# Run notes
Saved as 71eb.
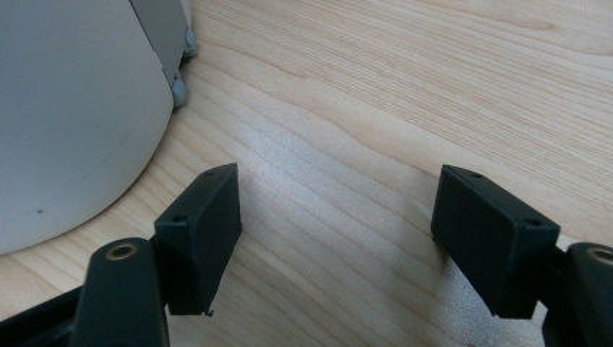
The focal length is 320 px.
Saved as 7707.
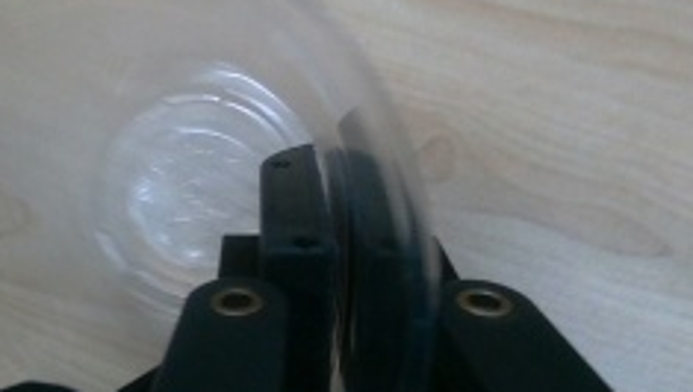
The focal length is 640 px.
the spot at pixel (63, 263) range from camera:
15.4 cm
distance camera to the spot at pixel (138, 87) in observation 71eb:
9.8 cm
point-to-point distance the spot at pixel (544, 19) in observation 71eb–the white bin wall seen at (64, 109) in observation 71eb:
20.9 cm
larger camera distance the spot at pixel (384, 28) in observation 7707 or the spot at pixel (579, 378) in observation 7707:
The spot at pixel (384, 28) in observation 7707
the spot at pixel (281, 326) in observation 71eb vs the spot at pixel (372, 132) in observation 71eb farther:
The spot at pixel (372, 132) in observation 71eb
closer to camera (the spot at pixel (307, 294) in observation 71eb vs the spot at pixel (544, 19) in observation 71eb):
The spot at pixel (307, 294) in observation 71eb
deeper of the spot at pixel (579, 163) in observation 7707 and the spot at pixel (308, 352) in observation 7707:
The spot at pixel (579, 163) in observation 7707
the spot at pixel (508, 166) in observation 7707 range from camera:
17.2 cm
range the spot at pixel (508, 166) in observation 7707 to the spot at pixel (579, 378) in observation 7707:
11.1 cm
